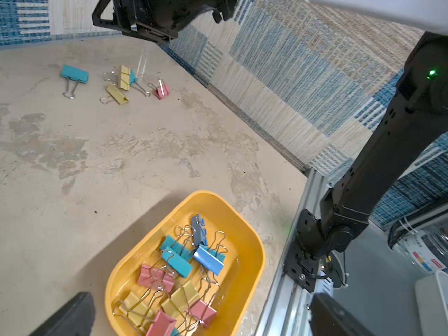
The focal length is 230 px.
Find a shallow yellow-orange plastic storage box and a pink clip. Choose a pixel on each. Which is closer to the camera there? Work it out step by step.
Shallow yellow-orange plastic storage box: at (238, 278), depth ≈ 37.9 cm
Pink clip: at (150, 276), depth ≈ 32.6 cm
Compare the depths: 32.6 < 37.9
Answer: pink clip
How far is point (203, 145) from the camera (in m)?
0.578
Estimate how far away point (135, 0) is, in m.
0.282
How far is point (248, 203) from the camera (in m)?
0.528
